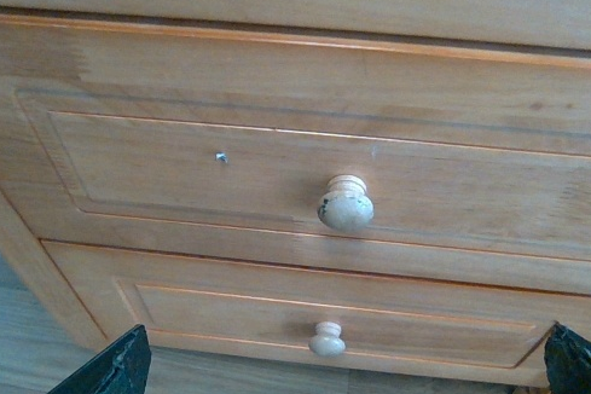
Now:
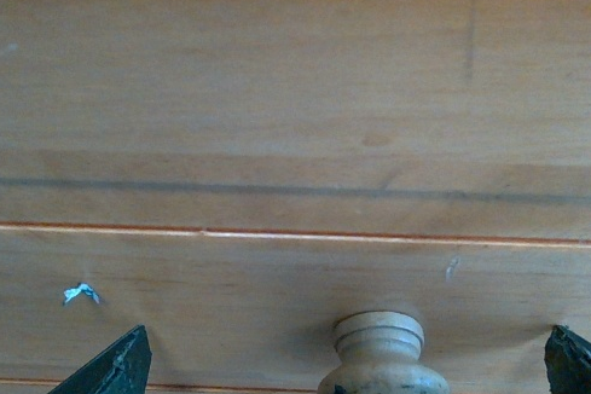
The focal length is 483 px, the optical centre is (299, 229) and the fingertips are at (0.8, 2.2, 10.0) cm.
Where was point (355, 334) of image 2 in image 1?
[335, 183]
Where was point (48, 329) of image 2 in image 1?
[196, 181]
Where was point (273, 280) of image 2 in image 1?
[301, 155]
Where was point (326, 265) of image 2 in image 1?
[323, 147]
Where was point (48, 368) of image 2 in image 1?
[185, 209]
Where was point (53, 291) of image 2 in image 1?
[207, 157]
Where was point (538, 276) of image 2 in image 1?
[410, 157]
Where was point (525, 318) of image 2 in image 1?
[410, 182]
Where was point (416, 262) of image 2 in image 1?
[359, 148]
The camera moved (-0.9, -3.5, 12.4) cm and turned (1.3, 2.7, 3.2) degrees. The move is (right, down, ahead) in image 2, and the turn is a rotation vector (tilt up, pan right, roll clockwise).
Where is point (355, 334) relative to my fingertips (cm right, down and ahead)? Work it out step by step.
Match in image 1: (335, 183)
Lens distortion: small
Corrected for the turn = (335, 183) rotated by (-1.3, -2.7, -3.2) degrees = (310, 193)
Shift in y = 193 - 334 = -141 px
Pixels from centre = 193 - 229 = -36 px
Depth = (focal length · move down - pixels from centre · move ahead) / shift = (483 · (-3.5) - (-36) · 12.4) / (-141) = (-1690.5 - (-446.4)) / (-141) = -1244.1 / (-141) = 8.8 cm
Right of the camera = (x - centre x) · depth / focal length = (355 - 299) · 8.8 / 483 = 1.0 cm
Down from the camera = (y - centre y) · depth / focal length = (334 - 229) · 8.8 / 483 = 1.9 cm
From the fingertips = (right, down, depth) - fingertips = (1.0, 1.9, 8.8) - (0.8, 2.2, 10.0) = (0.2, -0.3, -1.2) cm
Between the fingers? yes
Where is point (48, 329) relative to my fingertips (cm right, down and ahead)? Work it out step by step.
Match in image 1: (196, 181)
Lens distortion: small
Corrected for the turn = (196, 181) rotated by (-1.3, -2.7, -3.2) degrees = (170, 198)
Shift in y = 198 - 329 = -131 px
Pixels from centre = 198 - 229 = -31 px
Depth = (focal length · move down - pixels from centre · move ahead) / shift = (483 · (-3.5) - (-31) · 12.4) / (-131) = (-1690.5 - (-384.4)) / (-131) = -1306.1 / (-131) = 10.0 cm
Right of the camera = (x - centre x) · depth / focal length = (48 - 299) · 10.0 / 483 = -5.2 cm
Down from the camera = (y - centre y) · depth / focal length = (329 - 229) · 10.0 / 483 = 2.1 cm
From the fingertips = (right, down, depth) - fingertips = (-5.2, 2.1, 10.0) - (0.8, 2.2, 10.0) = (-6.0, -0.1, 0.0) cm
Between the fingers? no
